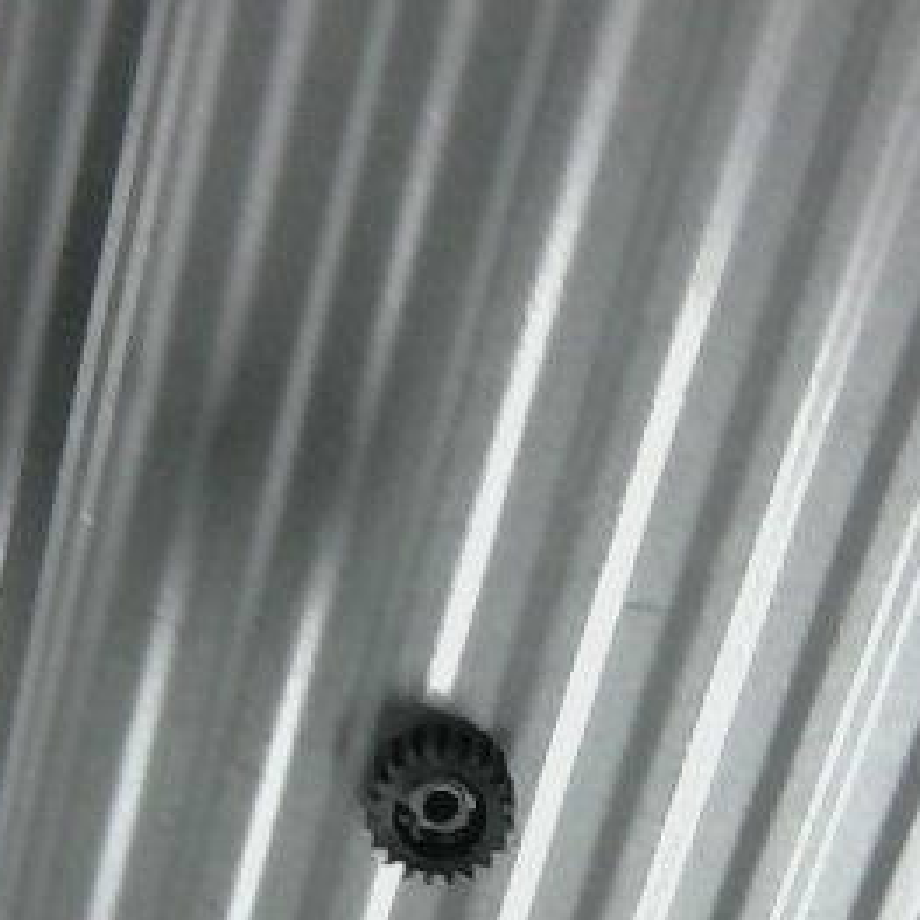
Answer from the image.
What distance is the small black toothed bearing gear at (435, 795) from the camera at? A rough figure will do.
approximately 27 cm
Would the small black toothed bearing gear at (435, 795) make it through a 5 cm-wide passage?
yes
